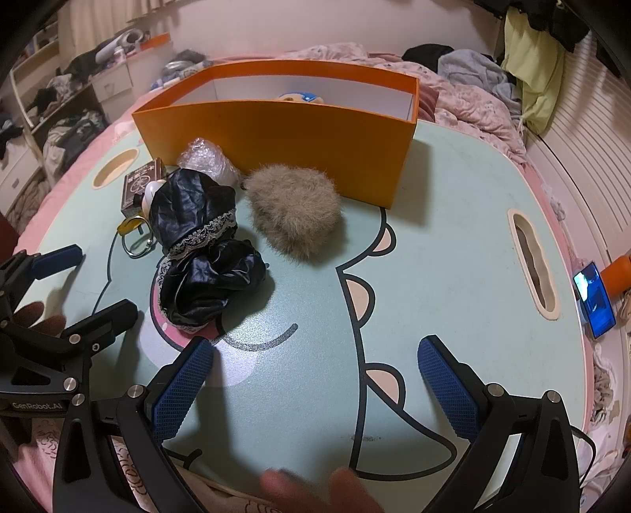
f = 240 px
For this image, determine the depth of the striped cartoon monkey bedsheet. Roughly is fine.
I'd need a view that shows the striped cartoon monkey bedsheet, and this one doesn't.
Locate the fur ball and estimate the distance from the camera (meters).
column 294, row 215, 0.12 m
